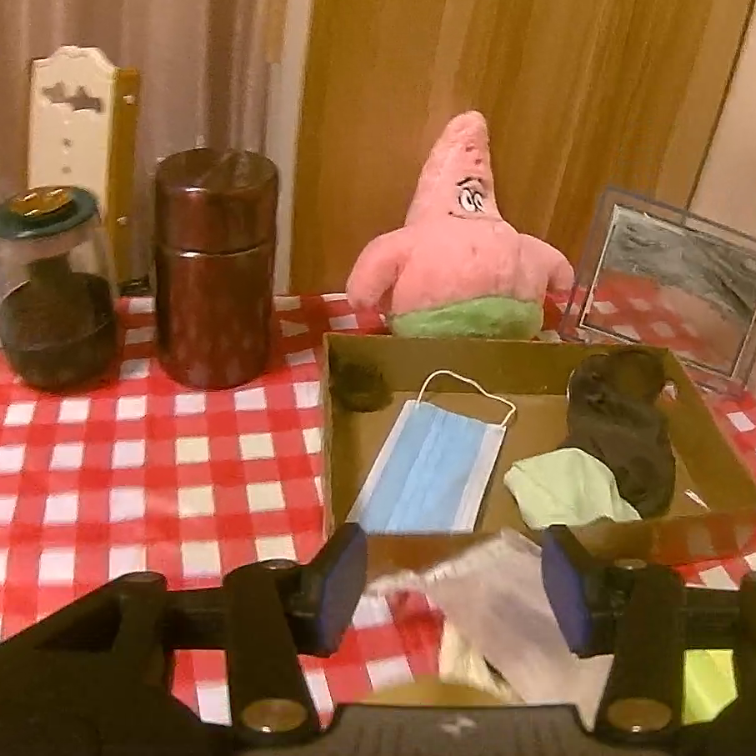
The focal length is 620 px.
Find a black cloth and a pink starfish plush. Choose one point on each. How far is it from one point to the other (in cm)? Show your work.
Black cloth: pixel (628, 433), depth ≈ 52.1 cm
Pink starfish plush: pixel (462, 233), depth ≈ 56.8 cm
Offset in the image plane ≈ 23.2 cm
Depth offset = 56.8 − 52.1 = 4.7 cm
Straight-line distance = √(offset in the image plane² + depth offset²) = √(23.2² + 4.7²) = 23.7 cm
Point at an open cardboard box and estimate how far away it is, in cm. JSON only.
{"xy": [720, 442], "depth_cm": 51.7}
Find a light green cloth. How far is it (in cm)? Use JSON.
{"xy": [566, 488], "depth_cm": 45.5}
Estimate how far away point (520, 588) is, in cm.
33.3
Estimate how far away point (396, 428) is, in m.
0.539
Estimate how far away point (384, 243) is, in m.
0.571
